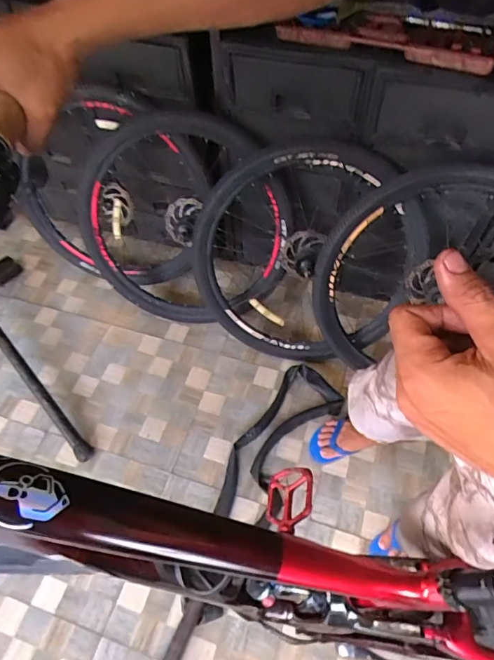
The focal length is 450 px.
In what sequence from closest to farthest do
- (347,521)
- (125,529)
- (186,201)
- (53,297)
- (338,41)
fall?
(125,529), (338,41), (347,521), (186,201), (53,297)

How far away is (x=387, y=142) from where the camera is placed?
1.111 metres

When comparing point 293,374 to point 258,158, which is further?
point 293,374

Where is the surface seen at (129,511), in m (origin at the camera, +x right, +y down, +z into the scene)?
(-0.107, 0.166, 0.414)

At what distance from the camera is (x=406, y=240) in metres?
1.234

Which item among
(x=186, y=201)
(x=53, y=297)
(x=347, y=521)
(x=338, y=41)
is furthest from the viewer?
(x=53, y=297)

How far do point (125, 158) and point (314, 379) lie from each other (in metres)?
0.850

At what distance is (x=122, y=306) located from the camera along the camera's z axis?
1.573 meters

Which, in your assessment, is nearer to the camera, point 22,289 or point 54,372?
point 54,372

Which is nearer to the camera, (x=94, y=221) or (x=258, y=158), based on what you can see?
(x=258, y=158)

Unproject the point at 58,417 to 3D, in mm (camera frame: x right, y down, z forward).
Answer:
(-555, 258, 1336)

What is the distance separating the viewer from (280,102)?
111.4cm

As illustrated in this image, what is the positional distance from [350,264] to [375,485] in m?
0.612

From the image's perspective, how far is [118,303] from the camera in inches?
62.19

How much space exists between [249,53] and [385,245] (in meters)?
0.588

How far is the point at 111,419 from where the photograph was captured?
4.431 feet

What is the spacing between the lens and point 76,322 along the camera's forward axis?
153.6 centimetres

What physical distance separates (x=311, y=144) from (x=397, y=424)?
0.727 m

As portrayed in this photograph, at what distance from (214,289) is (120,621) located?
86.9cm

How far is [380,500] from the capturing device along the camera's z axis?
120.4cm

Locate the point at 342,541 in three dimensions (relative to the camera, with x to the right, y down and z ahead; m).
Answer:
(0.244, 0.536, 1.149)

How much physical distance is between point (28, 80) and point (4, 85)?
0.023 metres

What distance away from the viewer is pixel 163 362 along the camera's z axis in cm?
145.4
